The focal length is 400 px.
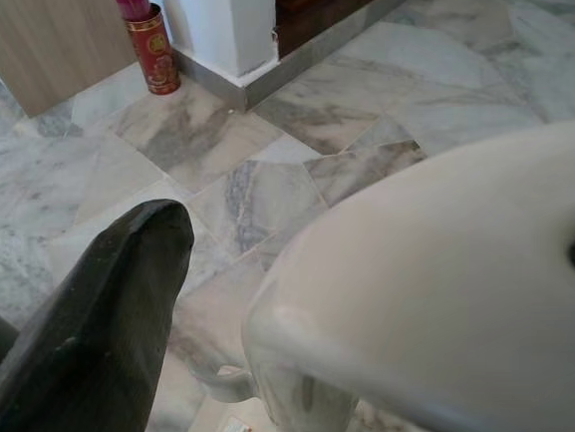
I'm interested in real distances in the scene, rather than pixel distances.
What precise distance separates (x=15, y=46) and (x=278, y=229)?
83.2 cm

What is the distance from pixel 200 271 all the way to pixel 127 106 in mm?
605

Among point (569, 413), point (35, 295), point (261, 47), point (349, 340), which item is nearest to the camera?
point (569, 413)

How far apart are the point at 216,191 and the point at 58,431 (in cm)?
92.8

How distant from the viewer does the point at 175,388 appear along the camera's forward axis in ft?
2.396

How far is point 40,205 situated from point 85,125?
0.914 ft

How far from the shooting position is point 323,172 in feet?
3.308

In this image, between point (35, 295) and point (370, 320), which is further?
point (35, 295)

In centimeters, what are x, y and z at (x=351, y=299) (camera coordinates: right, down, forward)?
(1.6, 2.1, 10.2)

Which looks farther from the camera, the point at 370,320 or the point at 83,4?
the point at 83,4

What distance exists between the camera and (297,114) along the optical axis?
3.699ft

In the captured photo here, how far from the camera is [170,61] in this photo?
1127 mm

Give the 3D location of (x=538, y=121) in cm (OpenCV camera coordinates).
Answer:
(67.8, -25.6, 110.2)

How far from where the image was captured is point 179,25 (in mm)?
1105

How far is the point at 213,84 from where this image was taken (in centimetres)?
114.0

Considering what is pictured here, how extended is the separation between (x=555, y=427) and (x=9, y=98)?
149.2 centimetres

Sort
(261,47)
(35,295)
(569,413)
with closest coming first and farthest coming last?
(569,413)
(35,295)
(261,47)

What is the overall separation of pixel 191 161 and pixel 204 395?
0.565 m

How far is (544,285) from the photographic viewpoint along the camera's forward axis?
0.276 feet

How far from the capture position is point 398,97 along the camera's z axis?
116.9cm

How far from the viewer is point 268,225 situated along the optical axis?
36.18 inches

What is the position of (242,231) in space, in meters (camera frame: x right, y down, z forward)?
(-0.102, 0.036, 0.911)

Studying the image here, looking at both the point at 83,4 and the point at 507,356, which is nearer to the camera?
the point at 507,356
